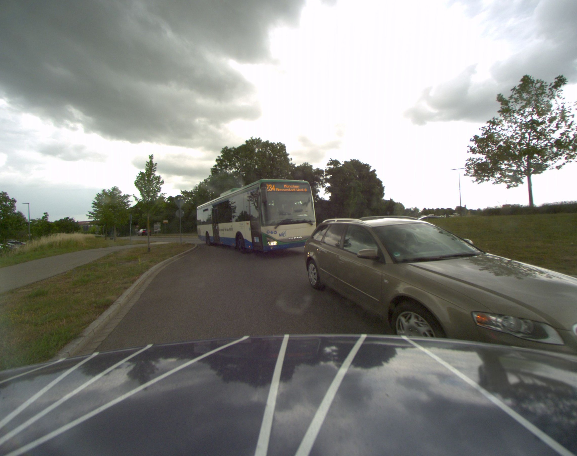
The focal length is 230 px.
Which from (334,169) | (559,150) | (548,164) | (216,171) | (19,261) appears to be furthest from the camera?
(216,171)

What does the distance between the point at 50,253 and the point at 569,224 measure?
26920mm

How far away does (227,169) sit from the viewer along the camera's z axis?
39.0 metres

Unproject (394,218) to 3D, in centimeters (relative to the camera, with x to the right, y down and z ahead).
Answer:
(3692, -343, 7952)

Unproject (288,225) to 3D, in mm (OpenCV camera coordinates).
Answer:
(-4, -109, 9003)

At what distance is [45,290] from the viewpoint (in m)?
5.95

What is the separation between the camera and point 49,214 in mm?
33395

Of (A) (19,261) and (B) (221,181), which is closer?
(A) (19,261)

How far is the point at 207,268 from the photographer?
8.26 m

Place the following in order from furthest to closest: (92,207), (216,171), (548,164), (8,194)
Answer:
(216,171)
(92,207)
(8,194)
(548,164)

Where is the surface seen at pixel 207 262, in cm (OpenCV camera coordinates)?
(-327, 141, 925)

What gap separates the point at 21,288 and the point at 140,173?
7311mm

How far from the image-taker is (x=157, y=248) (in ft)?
55.1

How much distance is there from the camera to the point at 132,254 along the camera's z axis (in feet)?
42.7

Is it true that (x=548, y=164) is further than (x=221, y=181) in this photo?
No

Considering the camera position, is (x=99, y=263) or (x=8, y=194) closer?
(x=99, y=263)

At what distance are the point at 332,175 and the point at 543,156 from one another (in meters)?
33.5

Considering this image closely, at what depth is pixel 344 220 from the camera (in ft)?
138

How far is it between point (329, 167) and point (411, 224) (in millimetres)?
31935

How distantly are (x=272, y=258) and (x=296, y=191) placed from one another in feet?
9.68

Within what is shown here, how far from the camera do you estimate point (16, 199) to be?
21584 mm

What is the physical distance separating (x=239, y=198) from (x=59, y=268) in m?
7.80

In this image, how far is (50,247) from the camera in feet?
56.2
